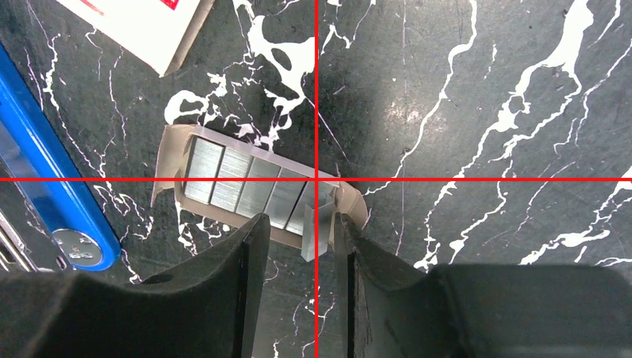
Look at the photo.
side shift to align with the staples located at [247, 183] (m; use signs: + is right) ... -0.024
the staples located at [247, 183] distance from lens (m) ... 0.149
